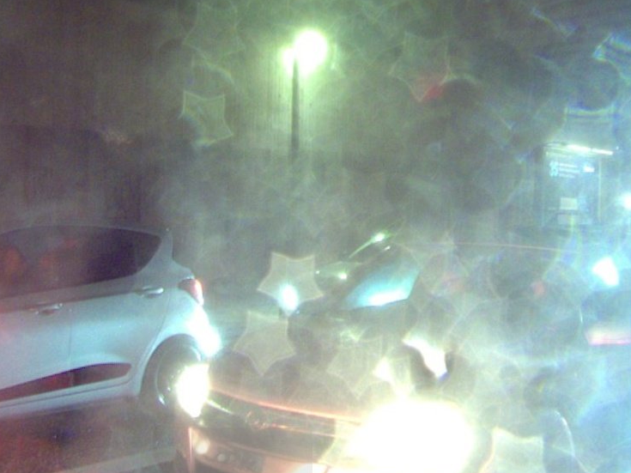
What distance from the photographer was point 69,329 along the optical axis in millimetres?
5605

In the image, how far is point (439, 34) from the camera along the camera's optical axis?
752 inches

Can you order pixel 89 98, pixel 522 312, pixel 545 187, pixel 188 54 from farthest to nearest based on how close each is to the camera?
1. pixel 545 187
2. pixel 188 54
3. pixel 89 98
4. pixel 522 312

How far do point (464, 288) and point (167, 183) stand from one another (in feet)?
30.7

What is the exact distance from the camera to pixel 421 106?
66.0ft

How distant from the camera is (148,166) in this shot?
1391 centimetres

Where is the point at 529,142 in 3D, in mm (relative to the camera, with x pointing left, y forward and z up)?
(-5692, 24192, 2475)

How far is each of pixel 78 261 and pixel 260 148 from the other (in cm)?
1045

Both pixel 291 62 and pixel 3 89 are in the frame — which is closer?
pixel 3 89

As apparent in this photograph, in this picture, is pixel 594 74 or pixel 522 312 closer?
pixel 522 312

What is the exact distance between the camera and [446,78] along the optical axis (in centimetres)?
2102

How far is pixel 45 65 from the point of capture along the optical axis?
40.4 ft

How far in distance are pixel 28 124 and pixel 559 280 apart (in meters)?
9.44

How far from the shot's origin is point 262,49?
626 inches

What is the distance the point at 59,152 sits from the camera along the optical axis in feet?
41.2

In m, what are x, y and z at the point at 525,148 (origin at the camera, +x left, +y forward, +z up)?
(-5.54, 23.87, 2.29)

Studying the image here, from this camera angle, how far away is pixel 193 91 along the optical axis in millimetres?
14629

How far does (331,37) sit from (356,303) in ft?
51.0

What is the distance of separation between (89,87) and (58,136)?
3.19 feet

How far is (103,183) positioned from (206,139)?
238cm

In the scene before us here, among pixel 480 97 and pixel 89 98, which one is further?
pixel 480 97

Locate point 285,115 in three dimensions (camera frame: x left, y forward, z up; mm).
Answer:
(606, 16526, 2260)

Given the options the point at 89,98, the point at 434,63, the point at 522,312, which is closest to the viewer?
the point at 522,312
